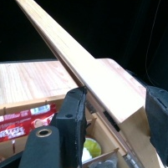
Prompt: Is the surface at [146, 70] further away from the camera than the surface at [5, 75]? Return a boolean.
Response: true

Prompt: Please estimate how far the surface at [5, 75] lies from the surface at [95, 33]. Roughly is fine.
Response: Measured point to point, the surface at [5, 75] and the surface at [95, 33] are 115 cm apart.

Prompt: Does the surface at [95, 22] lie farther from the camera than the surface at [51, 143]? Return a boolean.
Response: true

